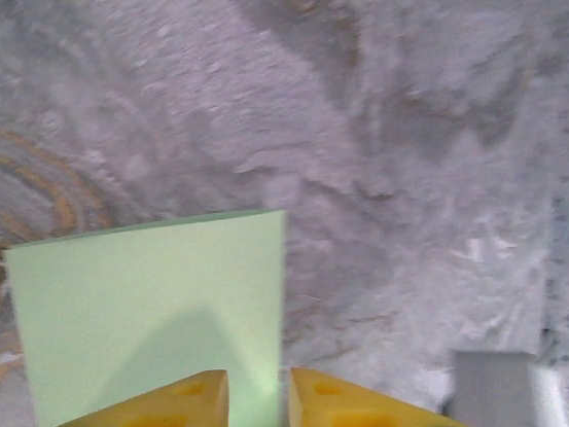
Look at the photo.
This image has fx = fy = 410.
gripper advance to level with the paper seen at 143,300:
2 inches
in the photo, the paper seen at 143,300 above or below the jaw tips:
above
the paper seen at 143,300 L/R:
left
